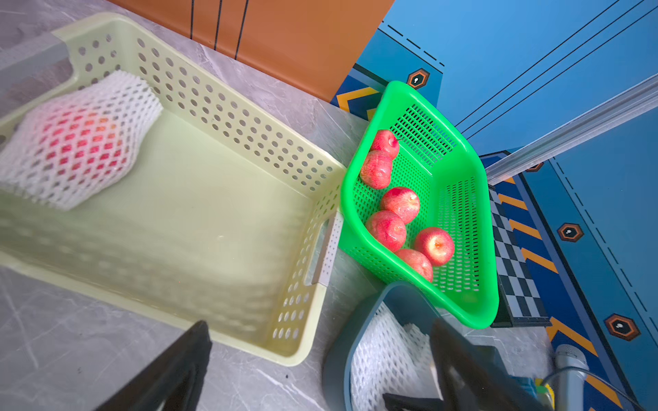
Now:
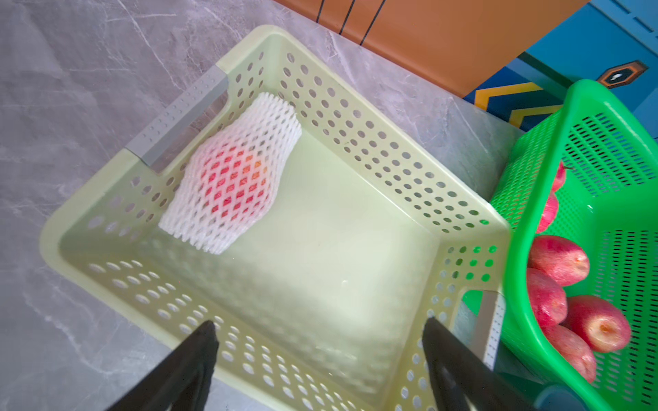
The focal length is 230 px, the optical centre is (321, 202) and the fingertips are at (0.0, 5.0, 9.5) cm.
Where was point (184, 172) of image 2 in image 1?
[17, 128]
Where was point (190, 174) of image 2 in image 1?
[23, 125]
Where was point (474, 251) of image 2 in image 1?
[329, 195]
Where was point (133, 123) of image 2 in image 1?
out of view
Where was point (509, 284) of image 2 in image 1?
[343, 203]
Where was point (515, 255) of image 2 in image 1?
[344, 181]
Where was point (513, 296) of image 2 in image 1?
[345, 212]
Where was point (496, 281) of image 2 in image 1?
[337, 205]
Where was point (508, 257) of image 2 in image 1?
[341, 185]
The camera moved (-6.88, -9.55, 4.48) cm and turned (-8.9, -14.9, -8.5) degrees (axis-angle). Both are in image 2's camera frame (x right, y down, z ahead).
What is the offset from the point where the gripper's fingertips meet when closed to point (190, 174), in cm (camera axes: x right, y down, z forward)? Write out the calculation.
Same point in image 1: (23, 125)
Lens distortion: small
Without the rotation = (23, 125) rotated by (8.9, 14.9, 8.5) degrees = (145, 74)
Shift in y = 74 - 174 = -100 px
Pixels from centre = 74 - 202 = -128 px
Depth = (focal length * move down - pixels from centre * move ahead) / shift = (230 * (-9.55) - (-128) * 4.48) / (-100) = (-2196.5 - (-573.44)) / (-100) = -1623.06 / (-100) = 16.2 cm
Right of the camera: about -9.2 cm
Down from the camera: about -1.8 cm
From the fingertips = (right, down, depth) - fingertips = (-9.2, -1.8, 16.2) - (0.0, 5.0, 9.5) = (-9.2, -6.8, 6.7) cm
Between the fingers? no
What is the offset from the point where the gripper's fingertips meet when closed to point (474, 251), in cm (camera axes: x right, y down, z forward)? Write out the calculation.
Same point in image 1: (329, 195)
Lens distortion: small
Without the rotation = (329, 195) rotated by (8.9, 14.9, 8.5) degrees = (395, 164)
Shift in y = 164 - 251 = -87 px
Pixels from centre = 164 - 202 = -38 px
Depth = (focal length * move down - pixels from centre * move ahead) / shift = (230 * (-9.55) - (-38) * 4.48) / (-87) = (-2196.5 - (-170.24)) / (-87) = -2026.26 / (-87) = 23.3 cm
Right of the camera: about 15.6 cm
Down from the camera: about 4.7 cm
From the fingertips = (right, down, depth) - fingertips = (15.6, 4.7, 23.3) - (0.0, 5.0, 9.5) = (15.6, -0.3, 13.8) cm
Between the fingers? no
